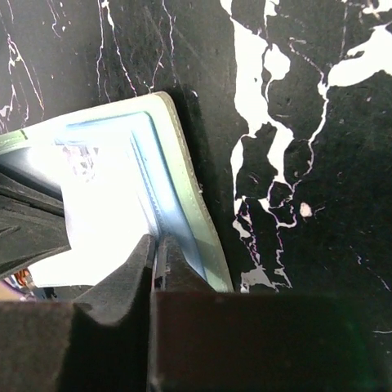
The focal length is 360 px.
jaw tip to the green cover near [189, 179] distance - 1.3 in.
